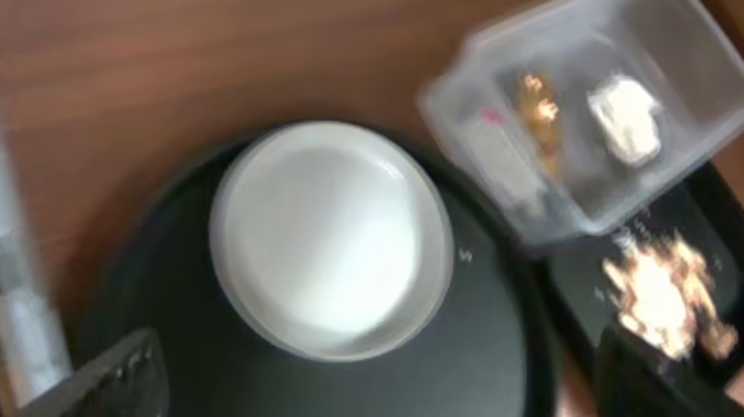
### What is the fingertip distance to the bowl near (331,225)? Reply in plain English.
39.4 cm away.

### left or right for the black tray near (431,414)
Reply in plain English.
Confirmed: right.

### What is the remaining forward travel for the fingers to reach the black tray near (431,414)? Reply in plain English.
Roughly 25.4 cm.

